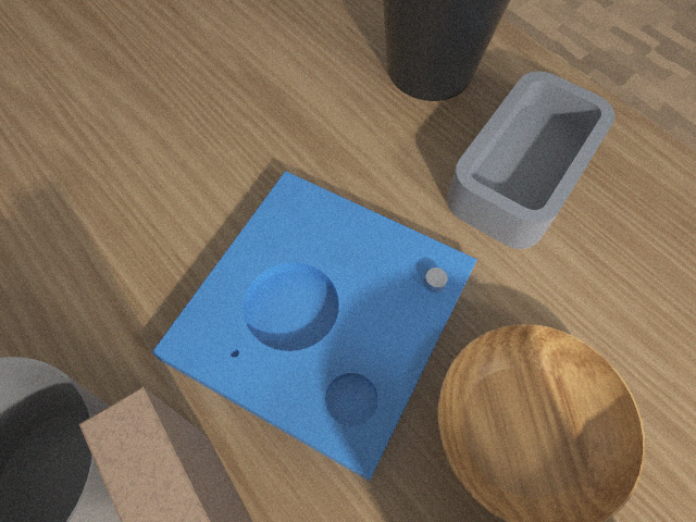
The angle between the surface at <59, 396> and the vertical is 2 degrees.
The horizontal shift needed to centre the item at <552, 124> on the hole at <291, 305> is 184 mm.
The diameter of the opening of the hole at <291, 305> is 54 mm.
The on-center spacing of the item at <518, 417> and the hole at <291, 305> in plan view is 142 mm.
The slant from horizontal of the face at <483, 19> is 82 degrees.
